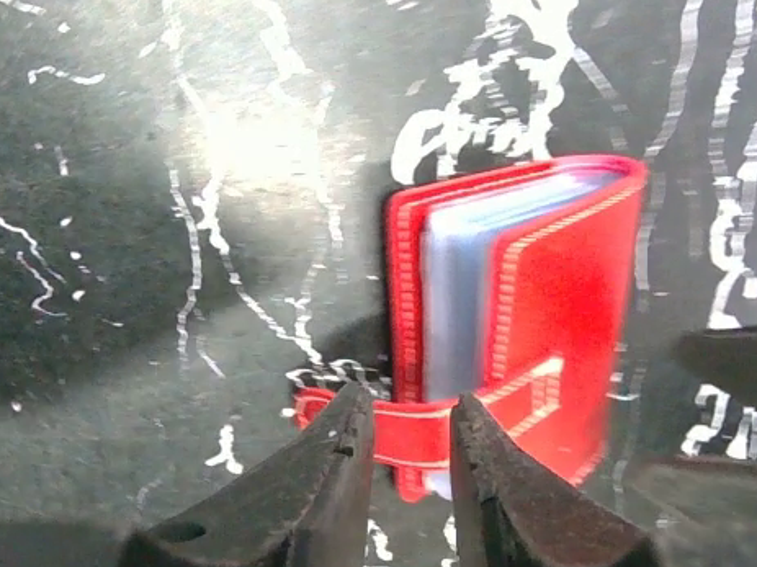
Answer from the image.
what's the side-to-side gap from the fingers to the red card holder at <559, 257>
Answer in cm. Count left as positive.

-3.9

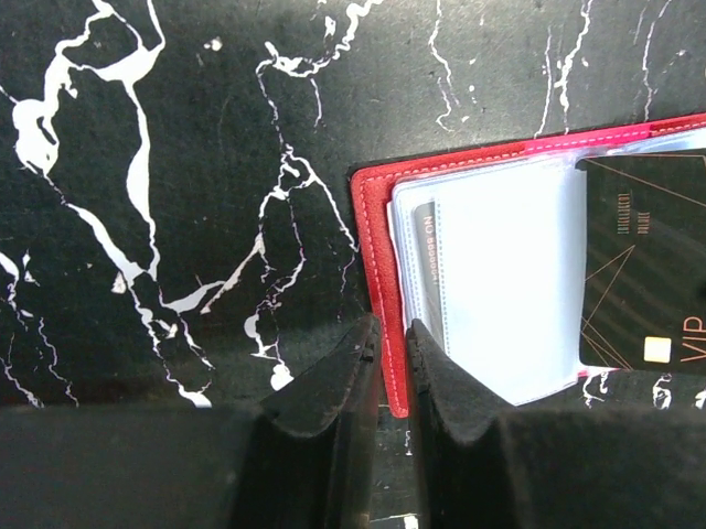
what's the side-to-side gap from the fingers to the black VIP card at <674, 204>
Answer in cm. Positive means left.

-9.0

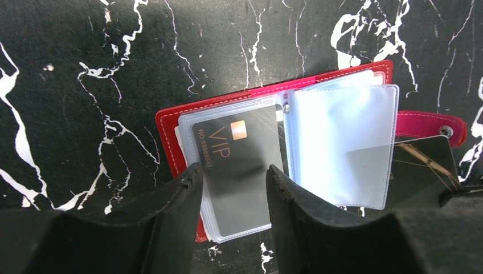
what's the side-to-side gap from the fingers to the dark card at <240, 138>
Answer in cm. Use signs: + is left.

-0.4

